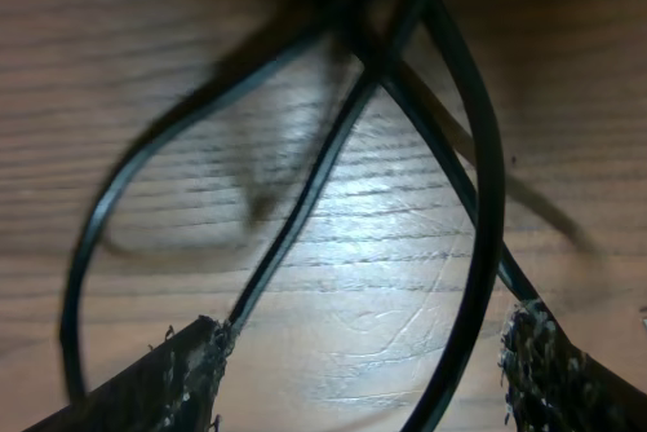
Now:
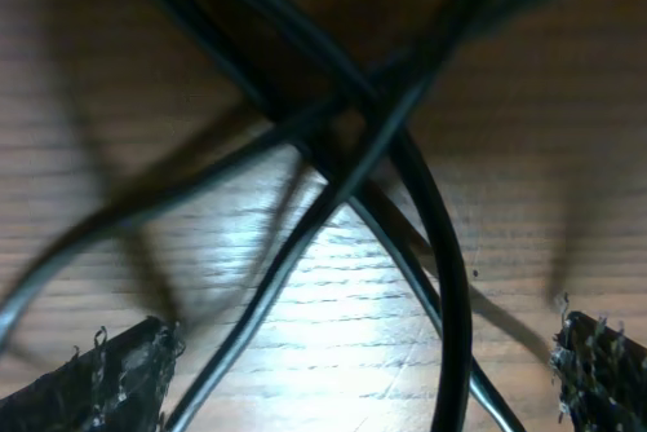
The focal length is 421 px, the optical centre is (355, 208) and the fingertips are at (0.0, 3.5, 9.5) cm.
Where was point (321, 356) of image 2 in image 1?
[372, 249]
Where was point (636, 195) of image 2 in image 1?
out of view
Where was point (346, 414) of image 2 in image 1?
[397, 307]
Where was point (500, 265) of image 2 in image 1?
[538, 150]
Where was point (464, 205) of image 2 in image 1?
[503, 88]
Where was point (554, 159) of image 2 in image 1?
[593, 34]
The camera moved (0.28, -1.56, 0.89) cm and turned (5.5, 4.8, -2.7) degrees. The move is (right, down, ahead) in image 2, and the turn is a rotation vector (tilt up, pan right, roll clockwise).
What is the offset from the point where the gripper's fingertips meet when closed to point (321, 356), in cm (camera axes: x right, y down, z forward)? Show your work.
Match in image 1: (372, 249)
Lens distortion: small
Corrected for the turn = (372, 249) rotated by (-5.5, -4.8, 2.7) degrees = (334, 290)
Disparity in y = 290 - 356 = -66 px
Pixels from centre = 290 - 208 = 82 px
Depth = (focal length * move down - pixels from centre * move ahead) / disparity = (421 * (-1.56) - 82 * 0.89) / (-66) = (-656.76 - 72.98) / (-66) = -729.74 / (-66) = 11.1 cm
Right of the camera = (x - centre x) * depth / focal length = (321 - 355) * 11.1 / 421 = -0.9 cm
Down from the camera = (y - centre y) * depth / focal length = (356 - 208) * 11.1 / 421 = 3.9 cm
Offset = (right, down, depth) - fingertips = (-0.9, 3.9, 11.1) - (0.0, 3.5, 9.5) = (-0.9, 0.4, 1.6) cm
Between the fingers? maybe
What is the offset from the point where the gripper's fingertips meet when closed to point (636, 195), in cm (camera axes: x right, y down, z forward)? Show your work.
Match in image 1: out of view, so can't triangulate
Depth: about 9.3 cm
Right of the camera = (x - centre x) * depth / focal length = (636 - 355) * 9.3 / 421 = 6.2 cm
Down from the camera = (y - centre y) * depth / focal length = (195 - 208) * 9.3 / 421 = -0.3 cm
Offset = (right, down, depth) - fingertips = (6.2, -0.3, 9.3) - (0.0, 3.5, 9.5) = (6.2, -3.8, -0.2) cm
Between the fingers? no
